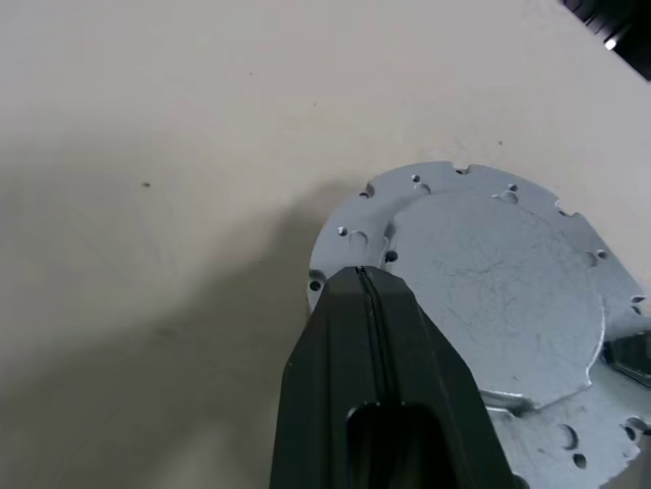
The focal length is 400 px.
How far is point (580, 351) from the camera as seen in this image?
0.316 ft

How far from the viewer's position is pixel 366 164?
0.17m

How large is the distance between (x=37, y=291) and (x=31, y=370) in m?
0.02

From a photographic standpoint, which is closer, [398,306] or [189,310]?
[398,306]

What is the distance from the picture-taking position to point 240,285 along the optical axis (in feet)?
0.41

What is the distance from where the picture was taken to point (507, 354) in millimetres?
93

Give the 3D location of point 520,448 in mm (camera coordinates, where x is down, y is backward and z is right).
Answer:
(44, -86, 42)

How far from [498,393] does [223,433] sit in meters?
0.07

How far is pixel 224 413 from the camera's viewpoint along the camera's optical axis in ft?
0.35

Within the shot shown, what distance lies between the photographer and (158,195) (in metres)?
0.13

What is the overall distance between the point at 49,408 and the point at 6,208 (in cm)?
5.5

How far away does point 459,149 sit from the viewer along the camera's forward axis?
0.642 feet

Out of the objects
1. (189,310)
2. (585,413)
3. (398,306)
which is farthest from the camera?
(189,310)

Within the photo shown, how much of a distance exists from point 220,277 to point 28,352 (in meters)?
0.05

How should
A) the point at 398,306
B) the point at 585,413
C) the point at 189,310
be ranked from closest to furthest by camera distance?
1. the point at 398,306
2. the point at 585,413
3. the point at 189,310

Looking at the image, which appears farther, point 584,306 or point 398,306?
point 584,306

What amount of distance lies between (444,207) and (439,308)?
0.102 feet

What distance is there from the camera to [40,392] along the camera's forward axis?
0.09m

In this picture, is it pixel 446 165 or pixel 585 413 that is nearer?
pixel 585 413

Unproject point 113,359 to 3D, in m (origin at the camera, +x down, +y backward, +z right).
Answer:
(0.029, -0.102, -0.054)

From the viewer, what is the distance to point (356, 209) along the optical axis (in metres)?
0.12

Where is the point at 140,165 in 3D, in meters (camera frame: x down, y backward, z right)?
(-0.026, -0.130, -0.061)
